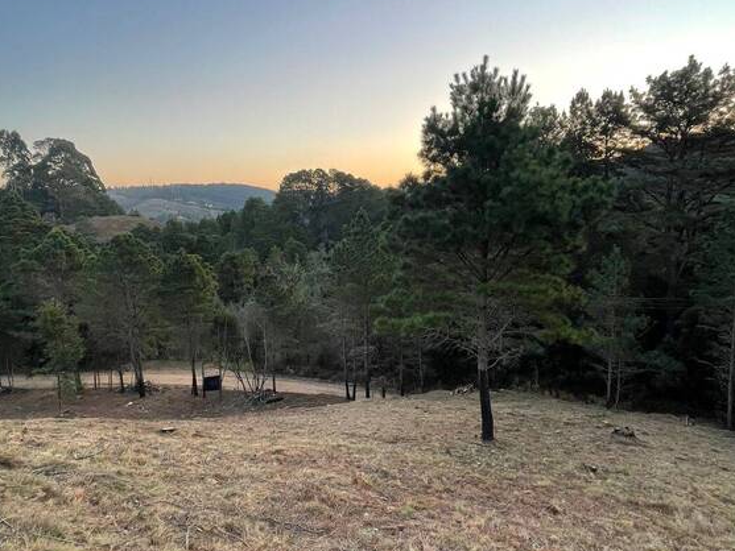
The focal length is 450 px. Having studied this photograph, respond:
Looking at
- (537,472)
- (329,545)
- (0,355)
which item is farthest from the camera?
(0,355)

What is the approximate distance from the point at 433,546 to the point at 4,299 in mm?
38086

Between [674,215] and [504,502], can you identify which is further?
[674,215]

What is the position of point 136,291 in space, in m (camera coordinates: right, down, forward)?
(-13.28, 0.95, 26.26)

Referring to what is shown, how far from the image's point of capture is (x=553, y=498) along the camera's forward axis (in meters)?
7.98

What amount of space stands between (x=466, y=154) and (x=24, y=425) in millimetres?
11884

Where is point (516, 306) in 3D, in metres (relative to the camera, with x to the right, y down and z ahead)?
(3.71, 0.77, 11.28)

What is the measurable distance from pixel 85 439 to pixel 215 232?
2344 inches

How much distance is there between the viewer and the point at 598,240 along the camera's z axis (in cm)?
2431

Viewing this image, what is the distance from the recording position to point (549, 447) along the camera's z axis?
37.9ft

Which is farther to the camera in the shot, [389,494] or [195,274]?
[195,274]

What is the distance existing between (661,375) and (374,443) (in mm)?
17126

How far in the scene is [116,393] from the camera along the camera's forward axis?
28.4 meters

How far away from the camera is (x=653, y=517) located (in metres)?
7.50

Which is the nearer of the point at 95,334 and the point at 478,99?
the point at 478,99

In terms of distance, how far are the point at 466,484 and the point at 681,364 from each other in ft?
56.4

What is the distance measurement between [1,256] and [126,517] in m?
40.2

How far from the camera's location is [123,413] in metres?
23.0

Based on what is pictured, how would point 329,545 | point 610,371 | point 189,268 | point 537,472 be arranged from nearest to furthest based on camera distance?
point 329,545, point 537,472, point 610,371, point 189,268

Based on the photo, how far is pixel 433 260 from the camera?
36.8 feet

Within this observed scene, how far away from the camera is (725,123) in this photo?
2083 cm

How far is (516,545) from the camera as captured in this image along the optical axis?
19.8 ft

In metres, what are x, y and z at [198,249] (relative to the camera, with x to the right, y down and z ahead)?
(-18.11, -2.76, 48.91)
